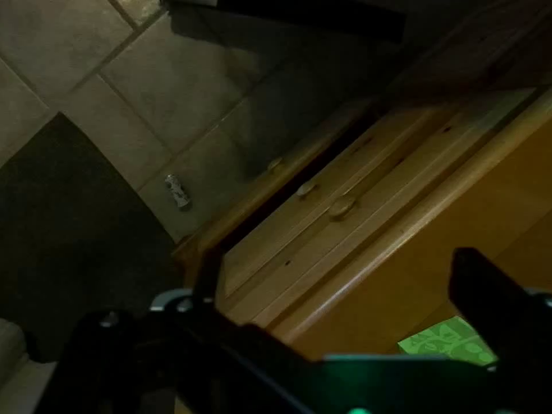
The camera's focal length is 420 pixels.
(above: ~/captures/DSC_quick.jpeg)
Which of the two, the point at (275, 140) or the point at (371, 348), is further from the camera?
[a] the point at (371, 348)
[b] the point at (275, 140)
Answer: b
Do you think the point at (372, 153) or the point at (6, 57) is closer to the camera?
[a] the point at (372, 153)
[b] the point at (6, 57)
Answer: a
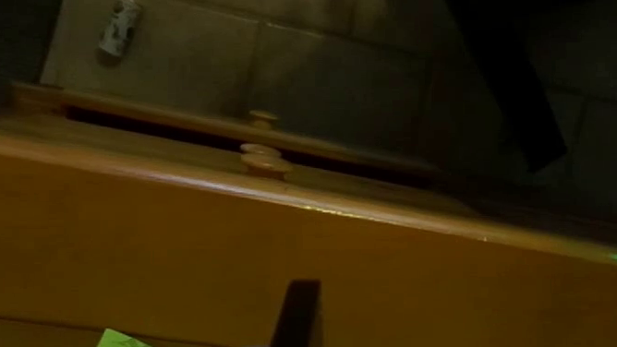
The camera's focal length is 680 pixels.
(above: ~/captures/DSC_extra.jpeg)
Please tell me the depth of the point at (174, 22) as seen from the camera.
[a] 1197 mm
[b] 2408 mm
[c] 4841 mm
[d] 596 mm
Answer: a
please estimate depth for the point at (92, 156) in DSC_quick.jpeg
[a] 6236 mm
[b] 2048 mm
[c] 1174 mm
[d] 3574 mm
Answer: c
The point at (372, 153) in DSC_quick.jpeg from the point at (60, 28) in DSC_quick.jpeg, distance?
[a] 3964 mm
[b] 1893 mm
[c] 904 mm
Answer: c
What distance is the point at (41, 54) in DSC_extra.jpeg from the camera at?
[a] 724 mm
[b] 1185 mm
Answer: b
